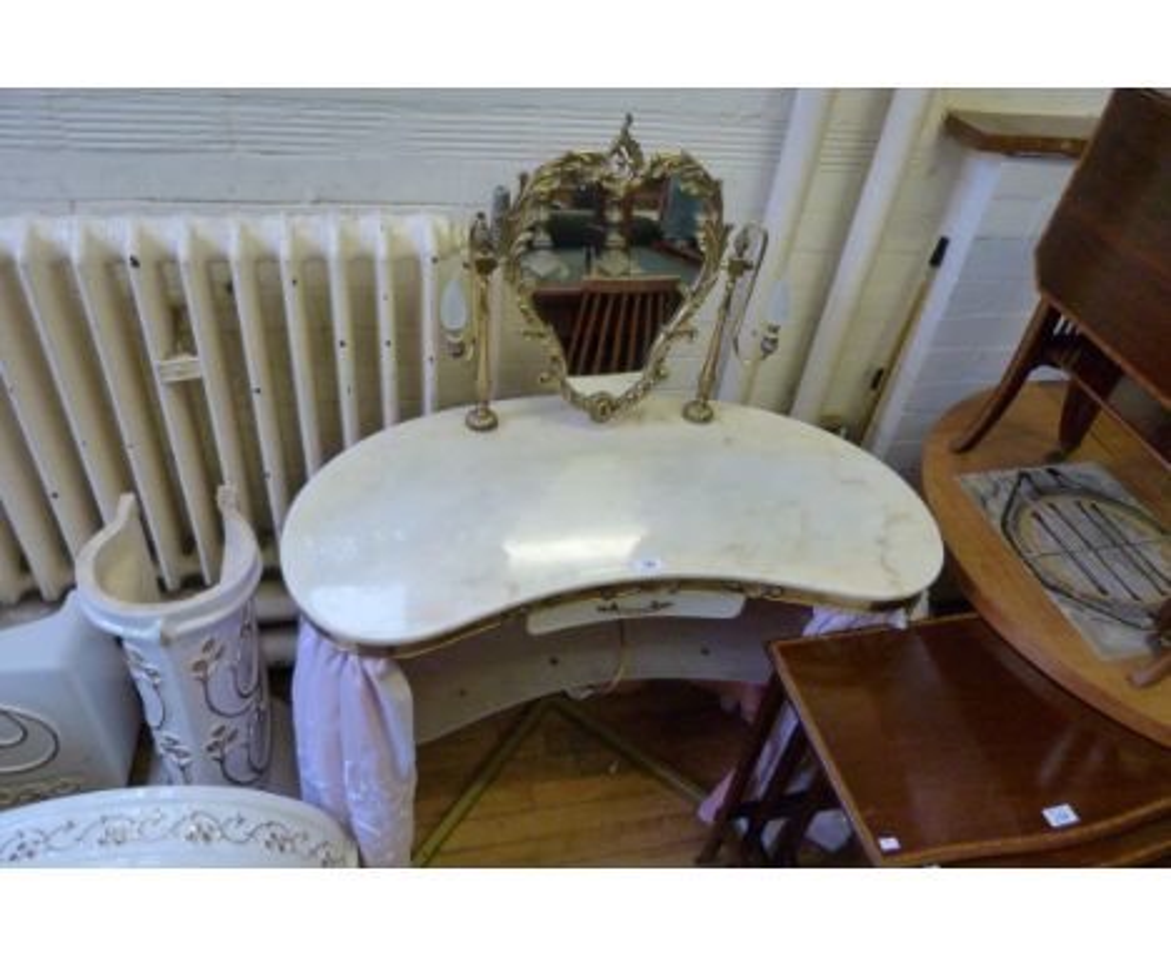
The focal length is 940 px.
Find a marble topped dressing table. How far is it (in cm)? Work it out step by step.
Location: (571, 514)
Edges: (301, 739), (766, 339)
Size in pixels = √((766 − 301)² + (739 − 339)²) = 613 px
Actual size ≈ 98.3 cm
Depth = focal length × actual size / size in pixels = 940 × 98.3 / 613 = 150.7 cm
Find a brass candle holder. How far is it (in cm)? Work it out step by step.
Location: (481, 321)
Edges: (481, 213), (481, 429)
Size in pixels = 429 − 213 = 216 px
Actual size ≈ 33.4 cm
Depth = focal length × actual size / size in pixels = 940 × 33.4 / 216 = 145.4 cm
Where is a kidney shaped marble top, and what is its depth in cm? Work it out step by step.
Location: (591, 516)
Edges: (286, 531), (917, 501)
Size in pixels = √((917 − 286)² + (531 − 501)²) = 632 px
Actual size ≈ 100.9 cm
Depth = focal length × actual size / size in pixels = 940 × 100.9 / 632 = 150.1 cm
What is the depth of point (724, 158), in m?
1.697
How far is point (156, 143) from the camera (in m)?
1.515
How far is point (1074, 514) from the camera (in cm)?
169.5
